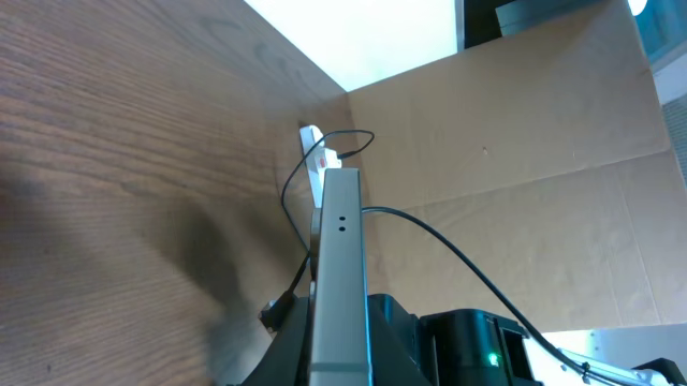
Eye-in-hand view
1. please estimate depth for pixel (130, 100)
I'd say 33.5 centimeters.
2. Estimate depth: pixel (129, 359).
Roughly 27.9 centimeters.
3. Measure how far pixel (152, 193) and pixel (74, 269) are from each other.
roughly 10.0 centimeters
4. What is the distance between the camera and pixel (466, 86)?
100.0 centimeters from the camera.
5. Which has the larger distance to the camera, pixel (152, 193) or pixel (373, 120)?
Looks like pixel (373, 120).
